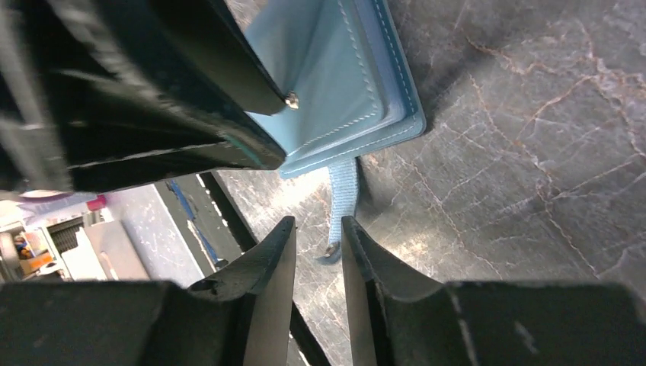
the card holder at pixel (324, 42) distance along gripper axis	0.040 meters.
